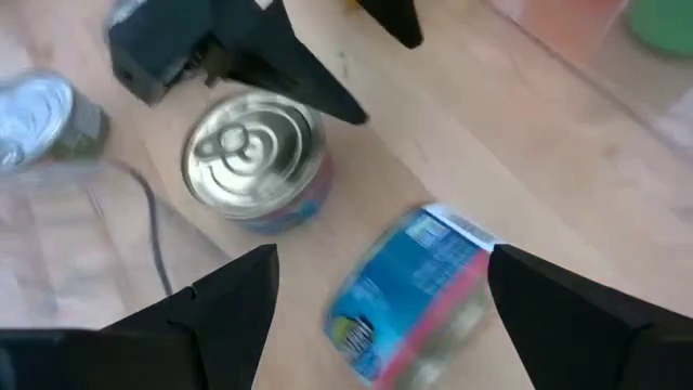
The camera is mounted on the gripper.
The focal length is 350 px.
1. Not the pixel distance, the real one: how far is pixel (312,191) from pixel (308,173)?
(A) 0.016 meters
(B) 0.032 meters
(A) 0.016 meters
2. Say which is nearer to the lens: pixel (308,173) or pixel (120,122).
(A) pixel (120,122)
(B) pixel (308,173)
(B) pixel (308,173)
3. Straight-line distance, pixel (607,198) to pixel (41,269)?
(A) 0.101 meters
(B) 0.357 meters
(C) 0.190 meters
(B) 0.357 meters
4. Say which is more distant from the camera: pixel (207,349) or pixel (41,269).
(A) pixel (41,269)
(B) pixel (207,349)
(A) pixel (41,269)
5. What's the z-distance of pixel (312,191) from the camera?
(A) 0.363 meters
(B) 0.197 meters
(B) 0.197 meters
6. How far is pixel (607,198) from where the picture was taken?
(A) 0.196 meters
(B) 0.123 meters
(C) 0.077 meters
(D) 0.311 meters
(A) 0.196 meters
